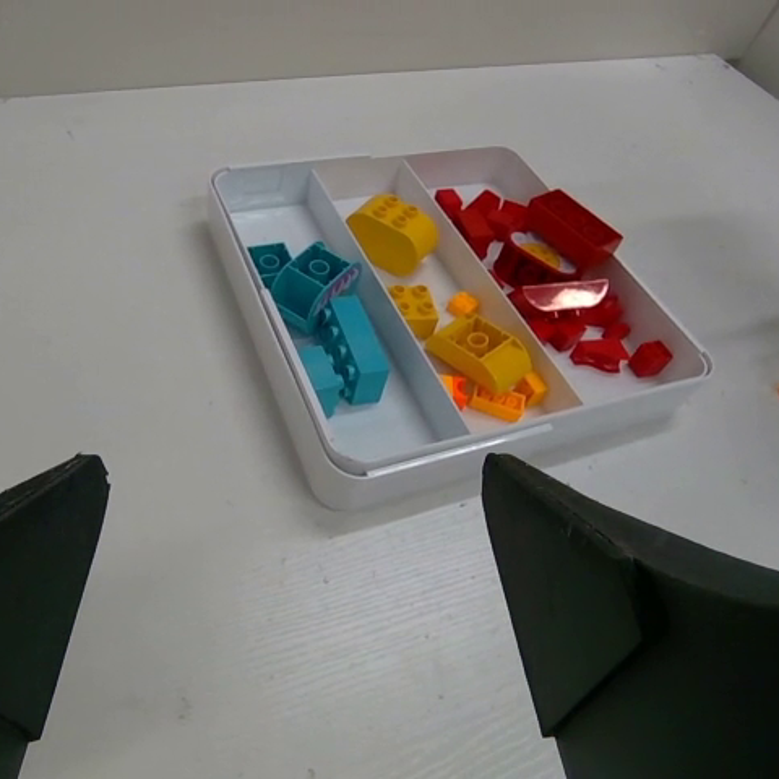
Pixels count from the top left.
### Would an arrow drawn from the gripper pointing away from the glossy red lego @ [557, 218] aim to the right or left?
Left

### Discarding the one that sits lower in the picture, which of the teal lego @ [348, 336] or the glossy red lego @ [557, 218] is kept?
The glossy red lego

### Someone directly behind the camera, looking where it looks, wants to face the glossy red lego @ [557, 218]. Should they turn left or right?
Right

